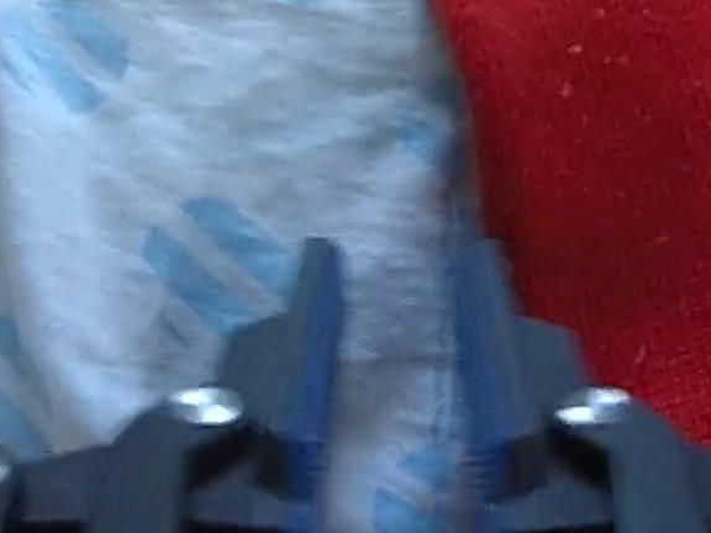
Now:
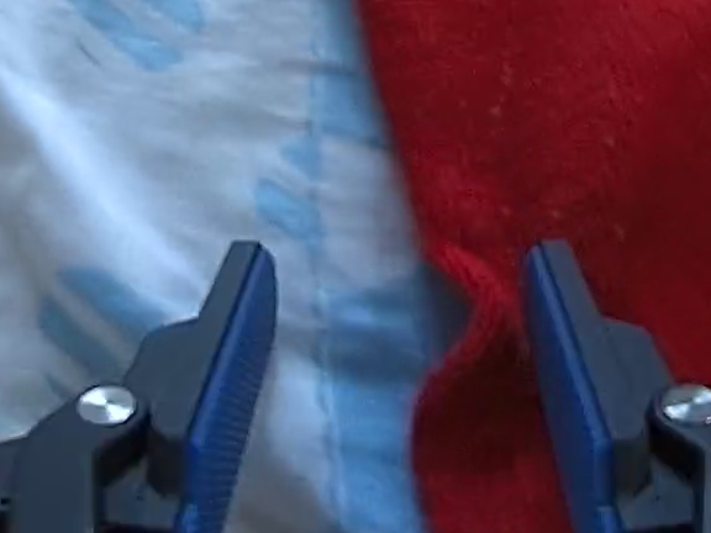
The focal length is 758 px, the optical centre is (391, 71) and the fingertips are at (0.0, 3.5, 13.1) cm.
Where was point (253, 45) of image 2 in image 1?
[371, 332]
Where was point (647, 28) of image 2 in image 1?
out of view
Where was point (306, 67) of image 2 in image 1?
[433, 361]
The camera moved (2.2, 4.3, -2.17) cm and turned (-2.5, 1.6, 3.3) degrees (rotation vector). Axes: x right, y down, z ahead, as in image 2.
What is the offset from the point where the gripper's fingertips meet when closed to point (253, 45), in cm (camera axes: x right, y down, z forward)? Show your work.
Match in image 1: (371, 332)
Lens distortion: small
Without the rotation = (371, 332) rotated by (2.5, -1.6, -3.3) degrees = (364, 297)
Disparity in y = 297 - 45 = 252 px
Pixels from centre = 297 - 71 = 226 px
Depth = (focal length * move down - pixels from centre * move ahead) / disparity = (758 * 4.3 - 226 * (-2.17)) / 252 = (3259.4 - (-490.42)) / 252 = 3749.82 / 252 = 14.9 cm
Right of the camera = (x - centre x) * depth / focal length = (253 - 391) * 14.9 / 758 = -2.7 cm
Down from the camera = (y - centre y) * depth / focal length = (45 - 71) * 14.9 / 758 = -0.5 cm
Offset = (right, down, depth) - fingertips = (-2.7, -0.5, 14.9) - (0.0, 3.5, 13.1) = (-2.7, -4.0, 1.8) cm
Between the fingers? no
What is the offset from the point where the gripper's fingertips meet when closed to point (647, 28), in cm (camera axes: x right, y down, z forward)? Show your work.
Match in image 1: out of view, so can't triangulate
Estimated depth ~ 14.0 cm
Right of the camera ~ 4.9 cm
Down from the camera ~ -0.8 cm
Offset = (right, down, depth) - fingertips = (4.9, -0.8, 14.0) - (0.0, 3.5, 13.1) = (4.9, -4.3, 0.9) cm
Between the fingers? no
